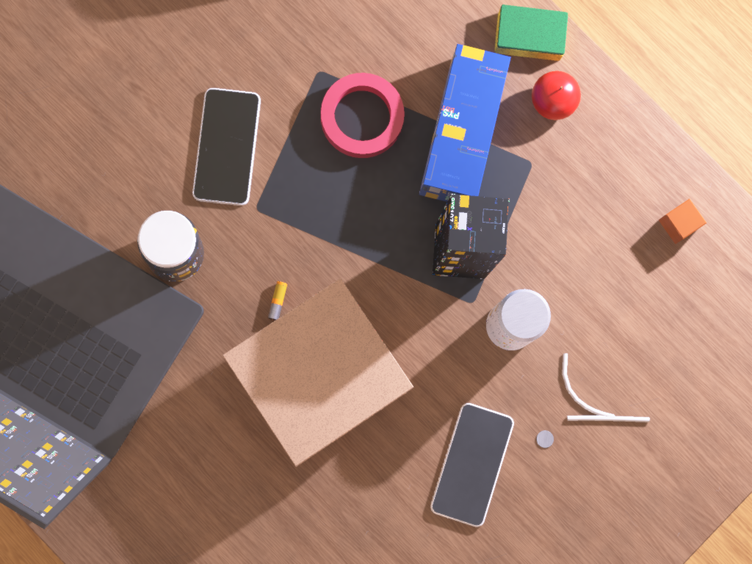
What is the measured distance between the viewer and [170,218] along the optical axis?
1698 millimetres

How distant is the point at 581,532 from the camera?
1788mm

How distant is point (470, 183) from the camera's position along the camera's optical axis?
1779 mm

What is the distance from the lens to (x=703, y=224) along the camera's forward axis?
1.814m

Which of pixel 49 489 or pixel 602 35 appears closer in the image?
pixel 49 489

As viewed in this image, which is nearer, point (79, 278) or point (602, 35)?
point (79, 278)

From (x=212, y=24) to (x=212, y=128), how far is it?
0.484 feet

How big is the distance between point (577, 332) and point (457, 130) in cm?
31.2

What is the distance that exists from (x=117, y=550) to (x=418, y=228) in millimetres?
574

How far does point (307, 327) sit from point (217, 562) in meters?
0.326

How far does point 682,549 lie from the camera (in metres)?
1.792

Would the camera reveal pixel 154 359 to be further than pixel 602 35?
No

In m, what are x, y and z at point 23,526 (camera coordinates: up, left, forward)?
(-0.462, 0.667, 2.595)

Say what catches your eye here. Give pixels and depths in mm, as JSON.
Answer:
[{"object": "box", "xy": [318, 371], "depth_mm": 1710}]

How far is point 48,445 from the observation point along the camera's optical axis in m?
1.706

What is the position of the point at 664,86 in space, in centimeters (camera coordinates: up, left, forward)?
(39.7, -58.5, 278.3)

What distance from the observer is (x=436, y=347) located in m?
1.813

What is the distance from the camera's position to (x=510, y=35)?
184.5 cm
